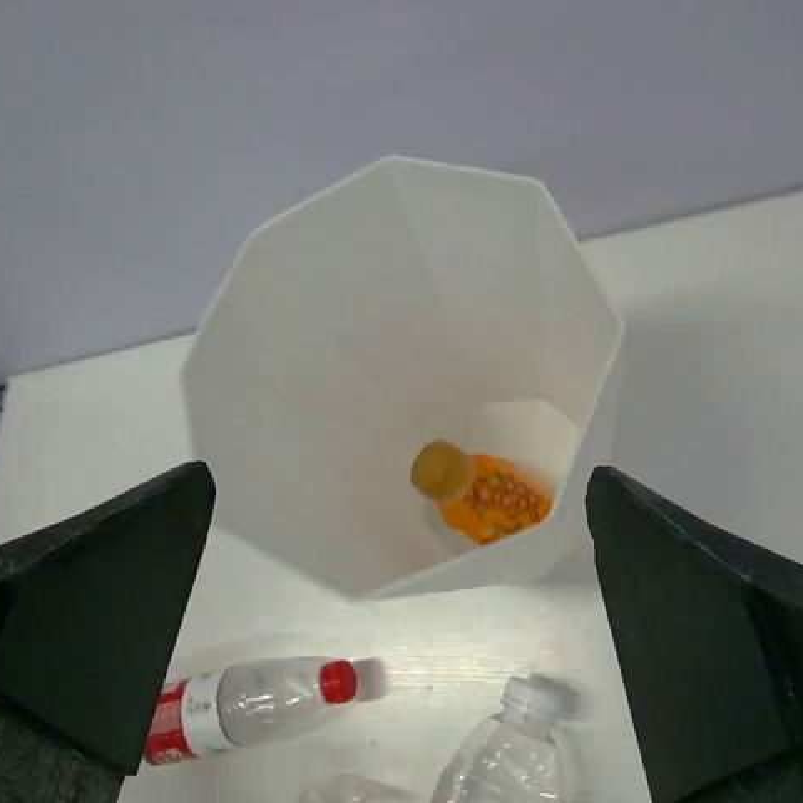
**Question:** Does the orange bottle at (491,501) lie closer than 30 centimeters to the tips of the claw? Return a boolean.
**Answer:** false

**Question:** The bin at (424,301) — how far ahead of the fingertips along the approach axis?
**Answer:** approx. 242 millimeters

